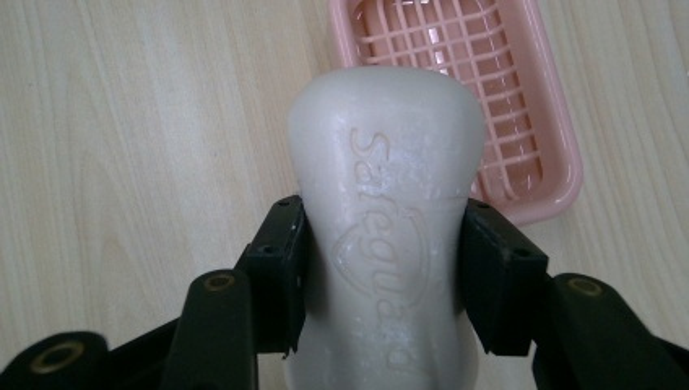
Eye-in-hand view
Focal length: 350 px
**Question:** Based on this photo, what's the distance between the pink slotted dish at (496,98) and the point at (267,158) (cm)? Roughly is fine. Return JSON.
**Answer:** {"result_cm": 11}

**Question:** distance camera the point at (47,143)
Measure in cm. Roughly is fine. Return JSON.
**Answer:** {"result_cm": 17}

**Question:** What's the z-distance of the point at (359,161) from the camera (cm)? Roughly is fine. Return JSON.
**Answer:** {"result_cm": 7}

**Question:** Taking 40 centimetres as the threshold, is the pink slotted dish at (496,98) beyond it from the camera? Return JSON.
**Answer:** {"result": false}

